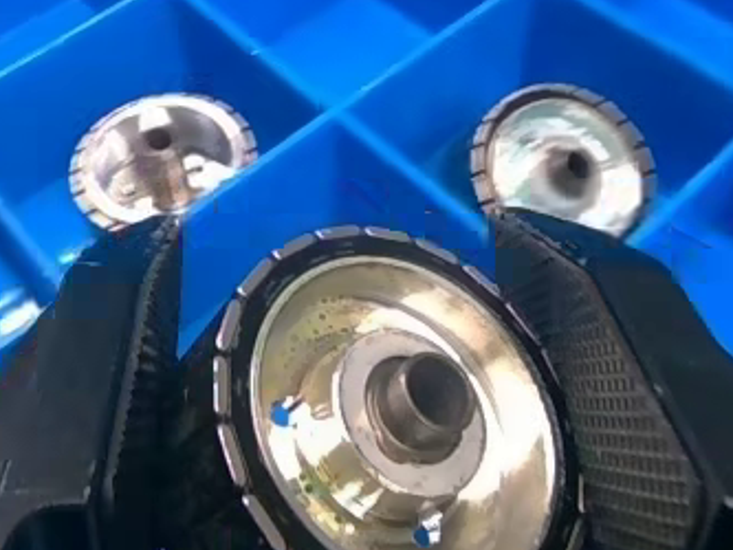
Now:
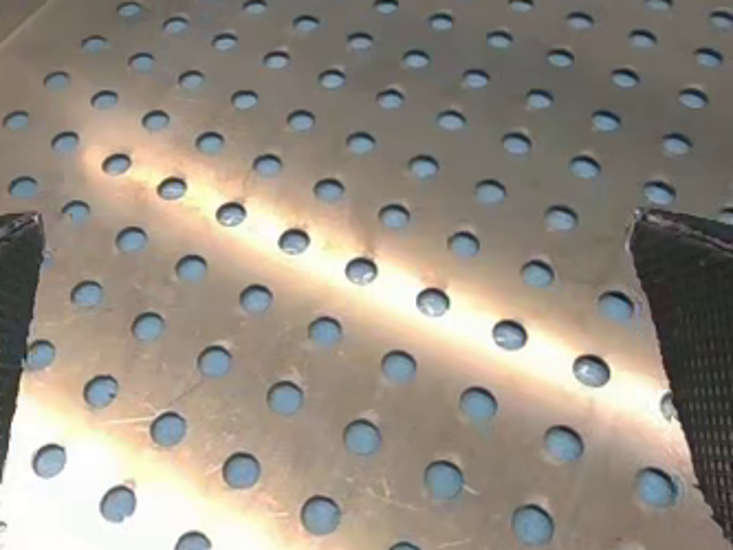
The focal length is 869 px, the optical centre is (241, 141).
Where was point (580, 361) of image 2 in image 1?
out of view
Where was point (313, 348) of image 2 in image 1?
out of view
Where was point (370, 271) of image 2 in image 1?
out of view
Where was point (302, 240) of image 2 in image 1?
out of view
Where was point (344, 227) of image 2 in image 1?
out of view
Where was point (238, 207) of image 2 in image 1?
out of view
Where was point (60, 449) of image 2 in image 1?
out of view
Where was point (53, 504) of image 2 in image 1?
out of view
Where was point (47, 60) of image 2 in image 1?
out of view
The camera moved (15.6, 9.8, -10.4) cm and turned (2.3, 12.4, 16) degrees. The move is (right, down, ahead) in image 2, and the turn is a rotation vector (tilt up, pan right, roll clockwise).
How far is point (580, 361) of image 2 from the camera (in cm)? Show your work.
In image 1: out of view, so can't triangulate
Depth by eye ≈ 17.0 cm
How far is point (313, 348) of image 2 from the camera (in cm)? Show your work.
In image 1: out of view, so can't triangulate
Depth by eye ≈ 17.7 cm
